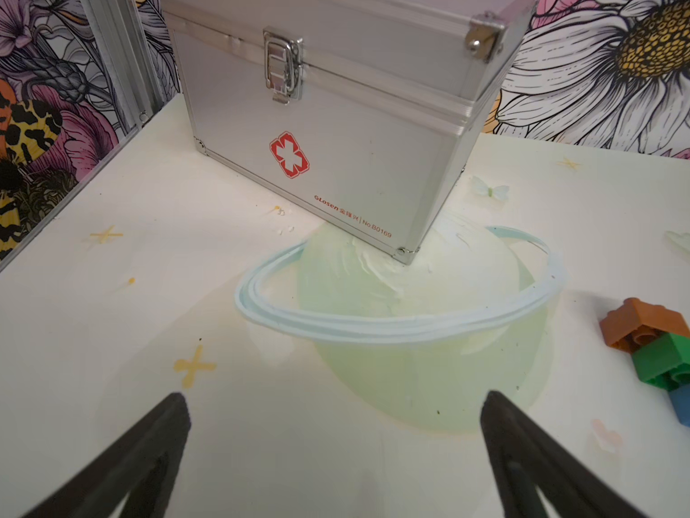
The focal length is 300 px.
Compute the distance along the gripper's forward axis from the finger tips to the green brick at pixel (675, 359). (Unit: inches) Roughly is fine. 3
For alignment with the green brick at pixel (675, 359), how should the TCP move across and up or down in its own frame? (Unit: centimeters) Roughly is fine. 21 to the right and 6 down
